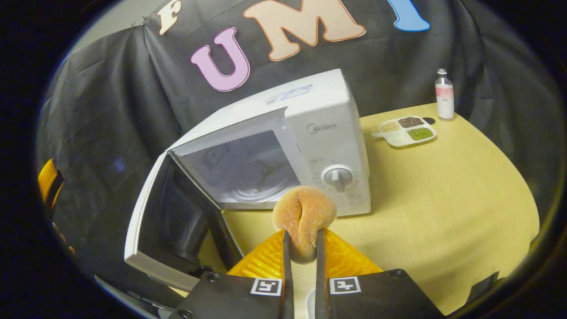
Input: Compute the norm of the vector from the spot at (259, 221) to the spot at (290, 101). (Unit: cm) Tell me briefly.
Output: That's roughly 30.8 cm.
Input: Next: the spot at (259, 221) or the spot at (207, 37), which is closer to the camera? Tell me briefly.
Output: The spot at (259, 221) is nearer the lens.
Input: Quick one: depth of the spot at (290, 101)? (Unit: cm) Tell me briefly.
Output: 23.8 cm, roughly.
Input: Verify: the spot at (396, 174) has smaller depth from the camera than the spot at (286, 60).
Output: yes
Input: Pick the nearer of the spot at (192, 40) and the spot at (215, 179). Tell me briefly.
Output: I'd say the spot at (215, 179).
Input: The spot at (215, 179) and the spot at (396, 174): distance? (Unit: cm) Tell me briefly.
Output: My estimate is 43.9 cm.
